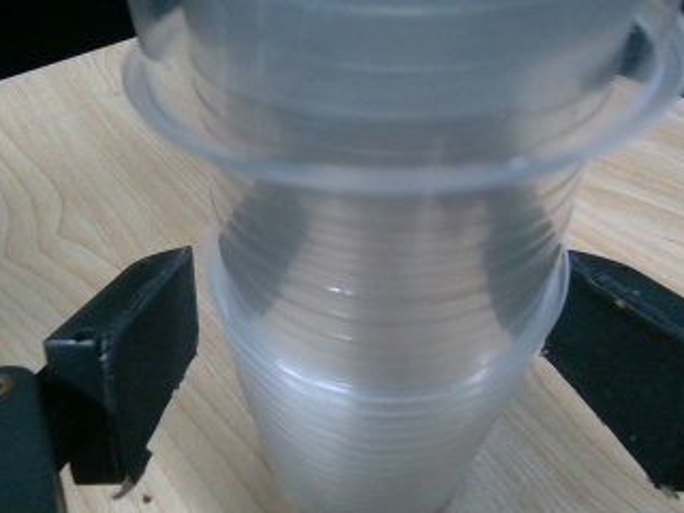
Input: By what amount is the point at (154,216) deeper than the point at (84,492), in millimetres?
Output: 96 mm.
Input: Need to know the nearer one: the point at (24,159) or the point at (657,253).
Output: The point at (657,253).
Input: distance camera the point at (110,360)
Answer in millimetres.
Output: 65 mm.
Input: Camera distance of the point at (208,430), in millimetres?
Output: 160 mm.
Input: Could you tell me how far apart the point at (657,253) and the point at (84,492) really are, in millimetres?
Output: 250 mm.
